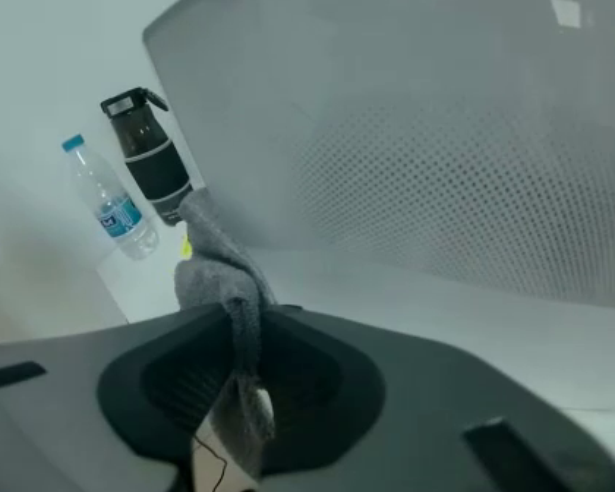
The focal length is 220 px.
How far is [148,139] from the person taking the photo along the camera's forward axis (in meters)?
0.249

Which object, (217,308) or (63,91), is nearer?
(217,308)

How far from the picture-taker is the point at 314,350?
7.8cm

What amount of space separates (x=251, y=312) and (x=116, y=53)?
18.82 inches

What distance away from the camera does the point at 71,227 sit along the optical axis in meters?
0.230

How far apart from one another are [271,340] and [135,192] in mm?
388

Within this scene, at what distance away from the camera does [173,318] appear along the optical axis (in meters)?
0.078

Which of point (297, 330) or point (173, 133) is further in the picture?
point (173, 133)

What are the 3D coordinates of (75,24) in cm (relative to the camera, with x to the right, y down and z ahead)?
(-35.5, -34.7, 10.7)

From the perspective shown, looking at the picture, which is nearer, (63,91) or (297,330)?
(297,330)

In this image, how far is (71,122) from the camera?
180mm

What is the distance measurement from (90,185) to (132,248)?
12.2 cm

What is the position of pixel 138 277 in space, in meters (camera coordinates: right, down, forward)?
(-0.261, 0.064, 0.290)

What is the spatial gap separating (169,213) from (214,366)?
328mm

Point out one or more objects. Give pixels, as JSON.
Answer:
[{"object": "grey cloth", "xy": [224, 284]}]

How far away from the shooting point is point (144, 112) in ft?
0.740

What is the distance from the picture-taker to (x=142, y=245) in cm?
29.8

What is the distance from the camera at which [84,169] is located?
202 millimetres
